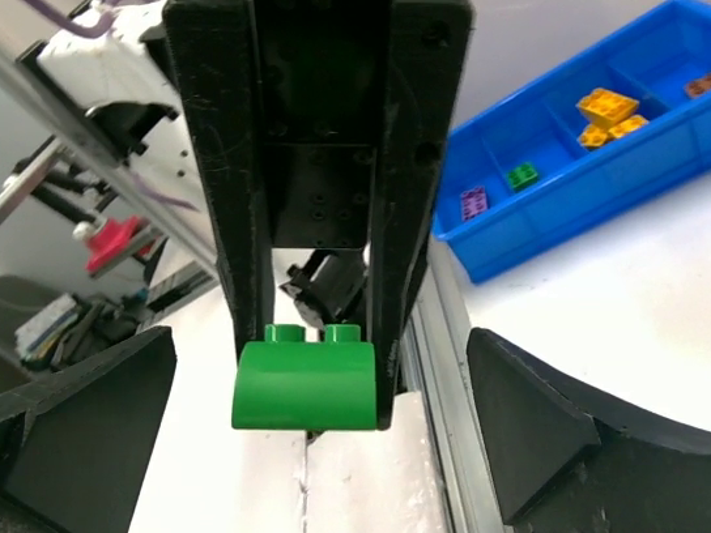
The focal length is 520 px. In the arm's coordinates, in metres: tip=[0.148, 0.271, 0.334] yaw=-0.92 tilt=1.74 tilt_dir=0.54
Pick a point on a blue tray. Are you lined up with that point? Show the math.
Blue tray: pixel (590, 192)
Where the gripper would land if lowered vertically: below the image
Error right in the image ≈ 0.129 m
Error up in the image ≈ 0.339 m
Image right, in the arm's axes = (cos(yaw), sin(yaw)) = (cos(-0.92), sin(-0.92)) = (0.606, -0.796)
Image up, in the arm's axes = (-sin(yaw), cos(yaw)) = (0.796, 0.606)
Move = error right × image right + error up × image up = 0.129 × (0.606, -0.796) + 0.339 × (0.796, 0.606) = (0.348, 0.103) m
Goal = tip + move = (0.148, 0.271) + (0.348, 0.103) = (0.496, 0.374) m
Length of the move = √(0.348² + 0.103²) = 0.363 m
Lined up (within 0.02 m)? 0.363 ≥ 0.02, so no
